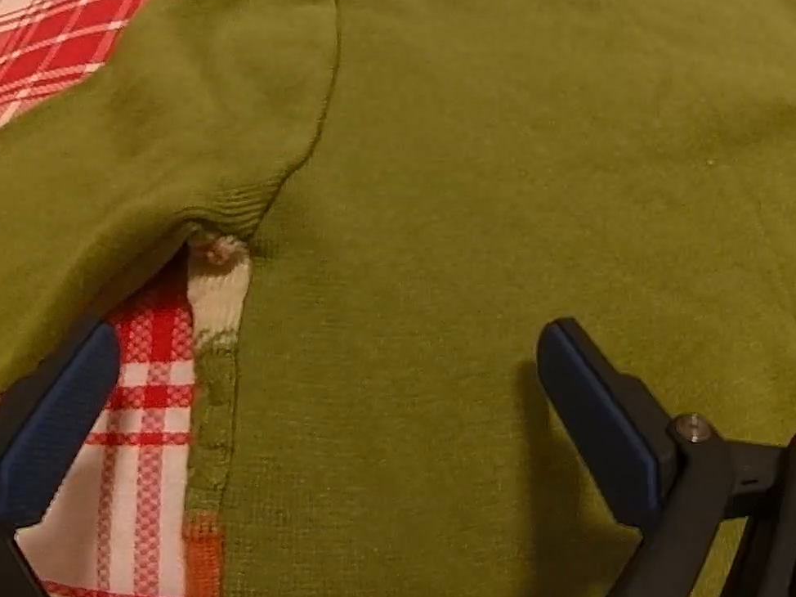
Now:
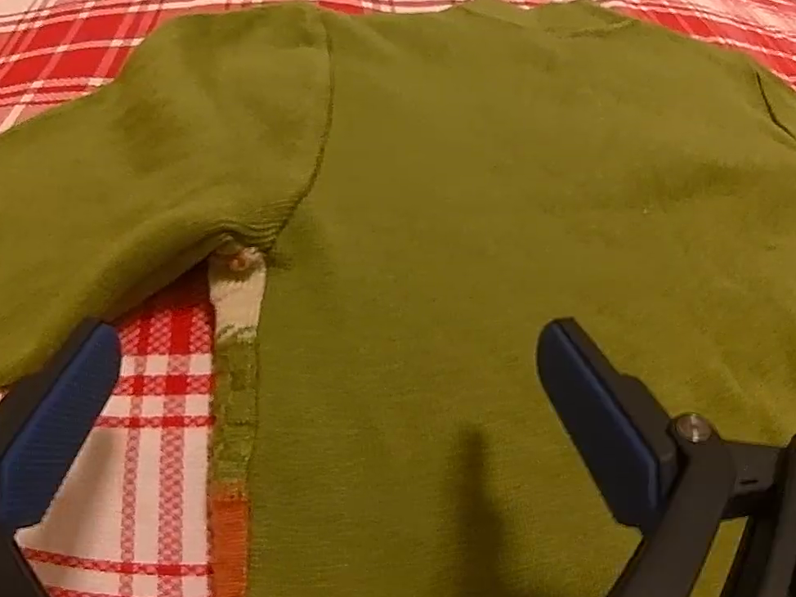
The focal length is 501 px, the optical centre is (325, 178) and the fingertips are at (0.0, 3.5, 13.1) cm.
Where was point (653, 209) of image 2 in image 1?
[718, 160]
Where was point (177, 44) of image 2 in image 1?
[168, 15]
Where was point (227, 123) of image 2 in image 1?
[215, 95]
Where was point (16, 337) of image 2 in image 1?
out of view
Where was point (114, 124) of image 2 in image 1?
[102, 109]
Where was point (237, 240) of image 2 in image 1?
[208, 228]
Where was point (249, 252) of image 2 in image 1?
[226, 241]
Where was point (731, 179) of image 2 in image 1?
out of view
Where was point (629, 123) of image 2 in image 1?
[684, 64]
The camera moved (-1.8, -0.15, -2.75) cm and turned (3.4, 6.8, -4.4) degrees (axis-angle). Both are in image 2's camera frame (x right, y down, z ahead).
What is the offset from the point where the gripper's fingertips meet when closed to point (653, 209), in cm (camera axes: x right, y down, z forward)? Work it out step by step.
Same point in image 1: (718, 160)
Lens distortion: too large to triangulate
Estimated depth ≈ 18.7 cm
Right of the camera ≈ 14.5 cm
Down from the camera ≈ 1.4 cm
Offset = (right, down, depth) - fingertips = (14.5, 1.4, 18.7) - (0.0, 3.5, 13.1) = (14.5, -2.1, 5.6) cm
If I closed now, would that point be between the fingertips? no
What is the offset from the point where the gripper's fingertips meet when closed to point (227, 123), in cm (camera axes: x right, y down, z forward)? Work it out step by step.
Same point in image 1: (215, 95)
Lens distortion: small
With the camera's turn undone = (215, 95) rotated by (-3.4, -6.8, 4.4) degrees = (158, 112)
Shift in x = 158 - 227 = -69 px
Pixels from centre = 158 - 325 = -167 px
Depth = (focal length × move right - pixels from centre × move ahead) / shift = (501 × (-1.8) - (-167) × (-2.75)) / (-69) = (-901.8 - 459.25) / (-69) = -1361.05 / (-69) = 19.7 cm
Right of the camera = (x - centre x) × depth / focal length = (227 - 325) × 19.7 / 501 = -3.9 cm
Down from the camera = (y - centre y) × depth / focal length = (123 - 178) × 19.7 / 501 = -2.2 cm
Offset = (right, down, depth) - fingertips = (-3.9, -2.2, 19.7) - (0.0, 3.5, 13.1) = (-3.9, -5.7, 6.6) cm
If I closed now, would that point be between the fingertips? no
